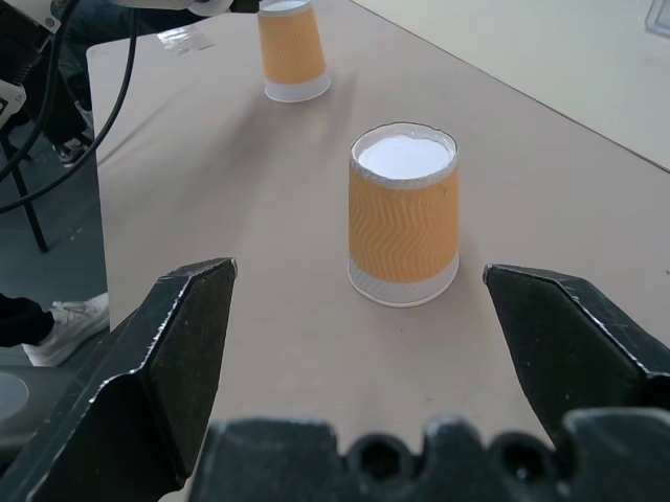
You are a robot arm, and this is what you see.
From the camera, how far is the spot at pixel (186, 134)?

It's about 43 cm away.

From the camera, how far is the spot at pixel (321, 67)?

It's about 44 cm away.

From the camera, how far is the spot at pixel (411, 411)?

It's about 21 cm away.

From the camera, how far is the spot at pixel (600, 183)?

It's about 32 cm away.

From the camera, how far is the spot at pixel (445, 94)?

It's about 43 cm away.

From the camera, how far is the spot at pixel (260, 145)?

It's about 40 cm away.

